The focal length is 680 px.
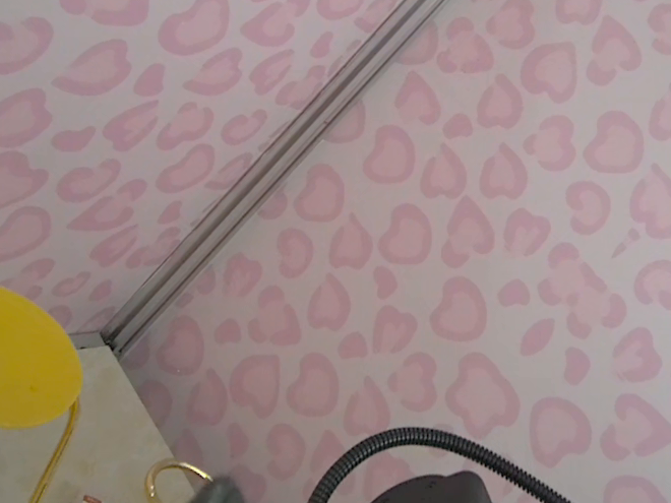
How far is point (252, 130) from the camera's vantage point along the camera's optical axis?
0.87 metres

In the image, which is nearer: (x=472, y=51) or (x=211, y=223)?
(x=472, y=51)

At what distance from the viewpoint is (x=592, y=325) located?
0.77 meters

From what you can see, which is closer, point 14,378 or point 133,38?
point 14,378

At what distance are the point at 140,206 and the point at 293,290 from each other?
20.7 centimetres

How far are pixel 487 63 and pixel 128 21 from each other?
1.349 ft

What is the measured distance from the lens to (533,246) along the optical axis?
797 mm

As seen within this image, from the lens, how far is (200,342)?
3.241 ft

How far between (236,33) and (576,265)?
44.7cm

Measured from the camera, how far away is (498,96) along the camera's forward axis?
0.81 meters

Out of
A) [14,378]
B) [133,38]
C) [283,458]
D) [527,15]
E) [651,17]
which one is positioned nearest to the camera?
[14,378]

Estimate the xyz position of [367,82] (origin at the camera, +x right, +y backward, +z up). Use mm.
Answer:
(42, -875, 204)

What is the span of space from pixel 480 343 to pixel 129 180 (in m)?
0.43

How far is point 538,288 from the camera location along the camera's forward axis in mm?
794

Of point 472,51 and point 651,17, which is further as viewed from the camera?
point 472,51

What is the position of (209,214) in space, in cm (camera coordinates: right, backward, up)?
(-15.3, -94.9, 5.1)

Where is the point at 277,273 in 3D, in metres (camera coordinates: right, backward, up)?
(-0.067, -0.943, -0.021)

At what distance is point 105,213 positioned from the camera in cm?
81.8

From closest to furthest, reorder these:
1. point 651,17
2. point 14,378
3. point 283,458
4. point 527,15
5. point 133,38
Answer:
point 14,378, point 133,38, point 651,17, point 527,15, point 283,458

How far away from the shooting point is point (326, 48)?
0.82 meters

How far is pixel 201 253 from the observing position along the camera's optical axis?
0.96 meters

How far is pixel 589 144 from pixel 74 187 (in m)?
0.55

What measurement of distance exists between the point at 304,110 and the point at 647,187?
1.440 feet
